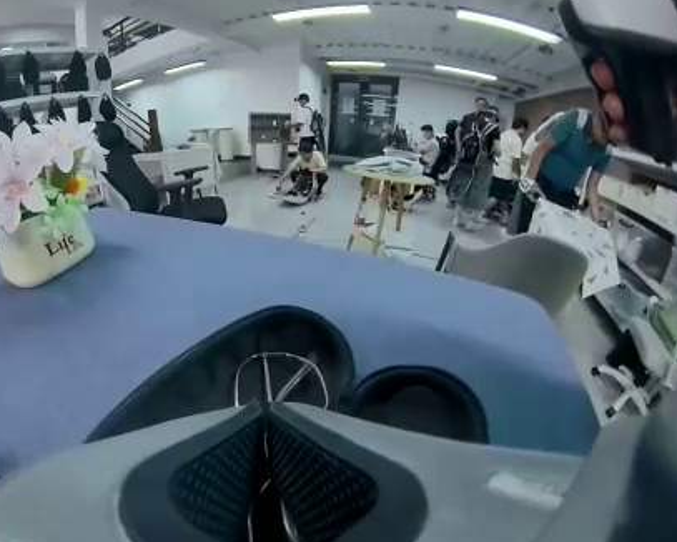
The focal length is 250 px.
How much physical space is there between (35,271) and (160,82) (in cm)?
672.6

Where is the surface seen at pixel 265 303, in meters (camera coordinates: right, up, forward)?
(-0.065, -0.030, 0.219)

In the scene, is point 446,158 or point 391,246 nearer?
point 391,246

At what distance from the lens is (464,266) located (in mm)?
848

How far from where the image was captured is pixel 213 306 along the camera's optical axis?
0.200m

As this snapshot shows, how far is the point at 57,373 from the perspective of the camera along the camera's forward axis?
3.95 inches

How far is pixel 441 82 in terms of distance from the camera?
17.536ft

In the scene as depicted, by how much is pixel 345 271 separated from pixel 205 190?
367.8 centimetres

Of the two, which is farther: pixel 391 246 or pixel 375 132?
pixel 375 132

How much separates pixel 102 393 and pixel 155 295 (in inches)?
4.37

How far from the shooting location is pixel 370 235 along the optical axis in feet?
5.920

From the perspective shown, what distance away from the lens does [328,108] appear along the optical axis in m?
5.560

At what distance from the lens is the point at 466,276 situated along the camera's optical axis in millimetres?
853

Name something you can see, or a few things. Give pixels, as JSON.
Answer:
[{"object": "glasses case", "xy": [225, 356]}]

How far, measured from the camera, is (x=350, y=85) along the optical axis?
530.1 cm

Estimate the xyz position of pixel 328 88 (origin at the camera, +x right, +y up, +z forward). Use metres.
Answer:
(-0.023, 4.329, 5.369)

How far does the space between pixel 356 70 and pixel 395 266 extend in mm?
6696

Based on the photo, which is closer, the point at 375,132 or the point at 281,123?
the point at 281,123
